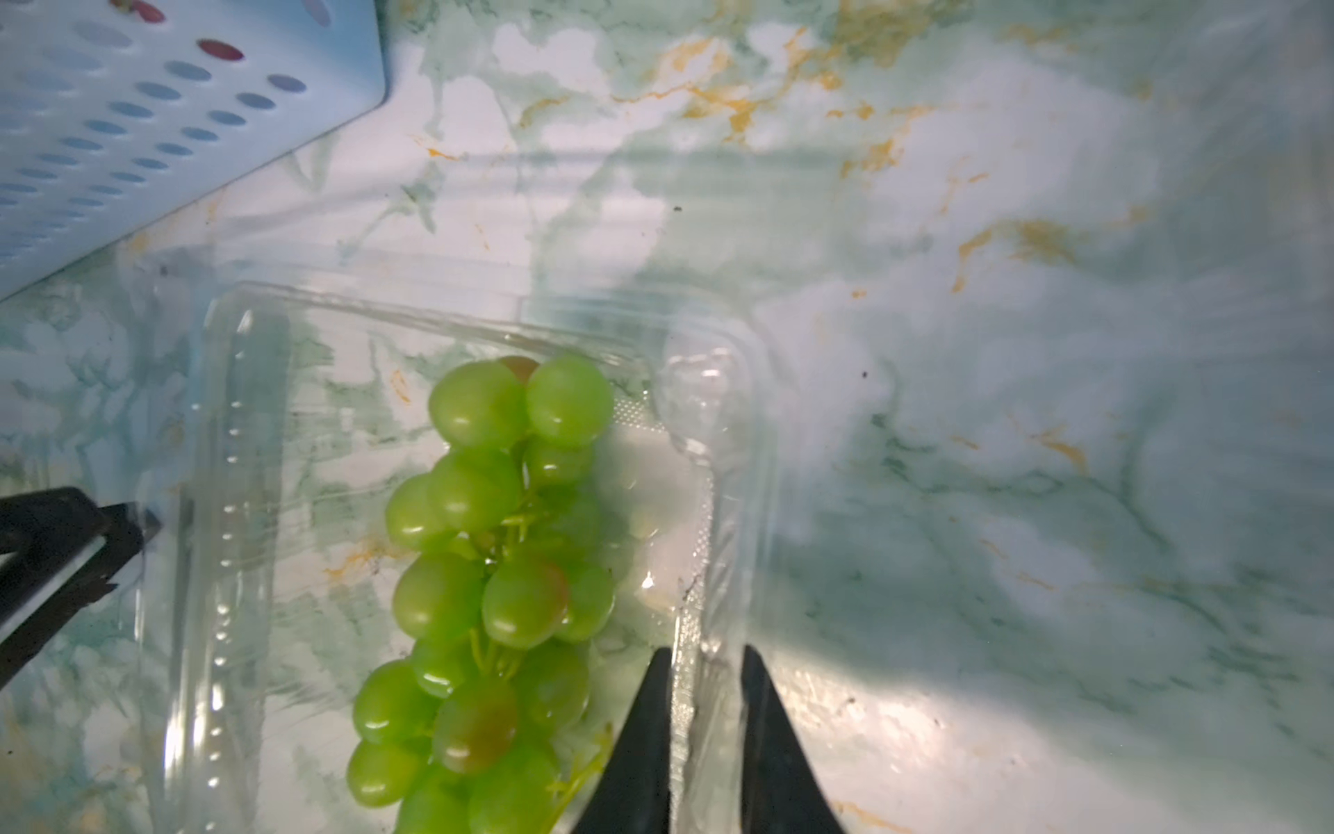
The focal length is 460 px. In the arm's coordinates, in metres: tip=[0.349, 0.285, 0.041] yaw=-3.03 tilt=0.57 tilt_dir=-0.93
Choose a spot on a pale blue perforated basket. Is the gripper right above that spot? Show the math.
Pale blue perforated basket: pixel (155, 96)
Where the gripper would land: (695, 673)
Gap right in the picture ≈ -0.169 m
Gap up in the picture ≈ 0.138 m
Picture right, in the arm's axes = (cos(yaw), sin(yaw)) = (cos(-3.03), sin(-3.03)) = (-0.994, -0.111)
Picture up, in the arm's axes = (-sin(yaw), cos(yaw)) = (0.111, -0.994)
Move = gap right · picture right + gap up · picture up = -0.169 · (-0.994, -0.111) + 0.138 · (0.111, -0.994) = (0.183, -0.118) m
Goal = tip + move = (0.349, 0.285) + (0.183, -0.118) = (0.532, 0.167) m
Distance to move = √(0.183² + (-0.118)²) = 0.218 m
Lined up (within 0.02 m)? 0.218 ≥ 0.02, so no
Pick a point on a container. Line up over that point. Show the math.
Container: pixel (317, 372)
Where the gripper would land: (695, 673)
Gap right in the picture ≈ -0.155 m
Gap up in the picture ≈ 0.064 m
Picture right, in the arm's axes = (cos(yaw), sin(yaw)) = (cos(-3.03), sin(-3.03)) = (-0.994, -0.111)
Picture up, in the arm's axes = (-sin(yaw), cos(yaw)) = (0.111, -0.994)
Move = gap right · picture right + gap up · picture up = -0.155 · (-0.994, -0.111) + 0.064 · (0.111, -0.994) = (0.161, -0.046) m
Goal = tip + move = (0.349, 0.285) + (0.161, -0.046) = (0.510, 0.239) m
Distance to move = √(0.161² + (-0.046)²) = 0.167 m
Lined up before the move (within 0.02 m)? 0.167 ≥ 0.02, so no
